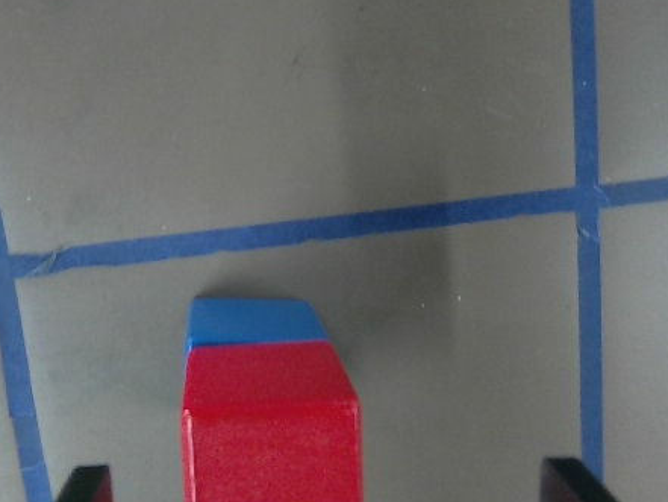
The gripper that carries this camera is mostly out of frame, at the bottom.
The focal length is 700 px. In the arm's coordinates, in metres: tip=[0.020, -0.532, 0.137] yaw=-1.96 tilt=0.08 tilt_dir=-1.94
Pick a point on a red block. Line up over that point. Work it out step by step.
Red block: at (271, 413)
Spot straight below the gripper: (303, 420)
Gap right in the image ≈ -0.008 m
Gap up in the image ≈ 0.002 m
Image right, in the arm's axes = (cos(yaw), sin(yaw)) = (cos(-1.96), sin(-1.96)) = (-0.379, -0.925)
Image up, in the arm's axes = (-sin(yaw), cos(yaw)) = (0.925, -0.379)
Move = gap right * image right + gap up * image up = -0.008 * (-0.379, -0.925) + 0.002 * (0.925, -0.379) = (0.005, 0.007) m
New position = tip + move = (0.020, -0.532) + (0.005, 0.007) = (0.025, -0.525) m
Distance to move = sqrt(0.005^2 + 0.007^2) = 0.009 m
Lined up to begin with (within 0.02 m)? 0.009 < 0.02, so yes
